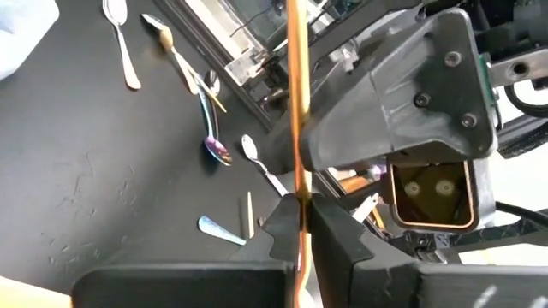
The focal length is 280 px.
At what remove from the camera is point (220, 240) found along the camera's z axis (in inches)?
14.85

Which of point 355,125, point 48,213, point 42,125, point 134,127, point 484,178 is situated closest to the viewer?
point 355,125

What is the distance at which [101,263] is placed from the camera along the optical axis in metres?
0.256

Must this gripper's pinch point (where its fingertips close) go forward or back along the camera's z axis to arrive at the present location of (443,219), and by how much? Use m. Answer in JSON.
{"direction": "forward", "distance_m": 0.052}

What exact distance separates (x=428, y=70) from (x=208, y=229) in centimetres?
32.8

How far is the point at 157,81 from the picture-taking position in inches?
16.84

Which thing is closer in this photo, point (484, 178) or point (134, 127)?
point (484, 178)

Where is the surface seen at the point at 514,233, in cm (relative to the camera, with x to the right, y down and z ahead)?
(56.4, 18.3, 65.1)

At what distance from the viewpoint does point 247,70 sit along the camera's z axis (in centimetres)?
64.2

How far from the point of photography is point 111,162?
31.0 centimetres

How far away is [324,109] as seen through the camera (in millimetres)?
102

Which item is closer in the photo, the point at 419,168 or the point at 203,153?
the point at 419,168

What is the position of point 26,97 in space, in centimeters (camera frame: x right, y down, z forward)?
(-24.9, -6.0, 27.3)

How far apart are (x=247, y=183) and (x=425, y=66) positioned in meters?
0.398

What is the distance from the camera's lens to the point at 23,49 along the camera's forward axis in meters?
0.239

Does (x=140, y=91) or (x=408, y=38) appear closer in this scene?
(x=408, y=38)

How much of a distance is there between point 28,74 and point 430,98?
1.214 feet

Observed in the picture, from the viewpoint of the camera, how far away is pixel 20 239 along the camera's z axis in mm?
221

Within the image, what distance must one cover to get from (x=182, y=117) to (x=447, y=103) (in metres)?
0.390

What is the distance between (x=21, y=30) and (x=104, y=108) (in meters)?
0.100

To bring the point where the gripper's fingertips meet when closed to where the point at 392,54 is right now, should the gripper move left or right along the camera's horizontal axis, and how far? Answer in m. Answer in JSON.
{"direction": "right", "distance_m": 0.033}

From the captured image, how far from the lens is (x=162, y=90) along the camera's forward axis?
0.427 m

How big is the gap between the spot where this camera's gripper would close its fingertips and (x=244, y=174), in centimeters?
38.3

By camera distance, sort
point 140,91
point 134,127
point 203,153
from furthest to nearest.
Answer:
point 203,153 > point 140,91 > point 134,127

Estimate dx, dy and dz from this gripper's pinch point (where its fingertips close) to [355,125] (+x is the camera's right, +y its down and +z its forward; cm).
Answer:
(1.8, -3.0, -1.3)

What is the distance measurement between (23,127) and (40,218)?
9.1 cm

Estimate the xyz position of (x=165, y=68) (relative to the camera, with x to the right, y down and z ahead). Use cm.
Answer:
(-18.4, -14.6, 45.8)
